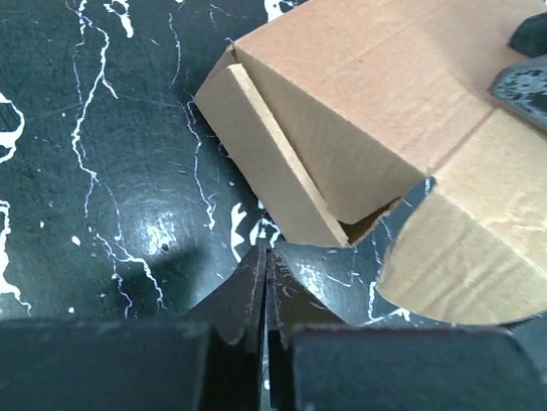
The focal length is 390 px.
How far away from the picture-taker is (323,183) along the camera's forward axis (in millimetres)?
160

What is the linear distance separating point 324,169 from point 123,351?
0.427ft

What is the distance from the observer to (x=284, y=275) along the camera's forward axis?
0.362ft

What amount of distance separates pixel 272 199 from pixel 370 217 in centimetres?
5.4

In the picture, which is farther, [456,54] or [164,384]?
[456,54]

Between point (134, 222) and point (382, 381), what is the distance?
0.169m

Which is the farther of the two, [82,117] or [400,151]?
[82,117]

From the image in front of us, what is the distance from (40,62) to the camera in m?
0.171

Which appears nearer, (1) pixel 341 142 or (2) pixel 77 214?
(1) pixel 341 142

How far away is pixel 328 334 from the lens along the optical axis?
38 mm

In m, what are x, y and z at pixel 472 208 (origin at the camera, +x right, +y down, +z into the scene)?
(0.061, 0.001, 0.119)

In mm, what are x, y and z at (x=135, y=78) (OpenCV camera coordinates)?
(-67, -62, 189)

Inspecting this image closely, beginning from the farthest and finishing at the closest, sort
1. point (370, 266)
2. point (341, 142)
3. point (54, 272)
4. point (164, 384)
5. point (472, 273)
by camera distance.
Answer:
point (370, 266) → point (54, 272) → point (341, 142) → point (472, 273) → point (164, 384)

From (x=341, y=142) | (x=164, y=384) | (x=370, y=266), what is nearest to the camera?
(x=164, y=384)

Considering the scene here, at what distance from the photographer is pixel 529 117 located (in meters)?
0.148

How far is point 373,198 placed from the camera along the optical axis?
0.479 feet

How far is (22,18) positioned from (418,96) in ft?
0.564

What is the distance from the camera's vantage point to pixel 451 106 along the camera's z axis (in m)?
0.149

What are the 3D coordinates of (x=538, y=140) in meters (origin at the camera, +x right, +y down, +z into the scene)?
(0.099, -0.024, 0.146)

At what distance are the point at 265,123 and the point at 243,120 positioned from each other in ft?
0.048

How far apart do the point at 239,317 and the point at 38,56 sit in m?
0.159

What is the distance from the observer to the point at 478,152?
13.5 centimetres

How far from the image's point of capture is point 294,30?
0.155m
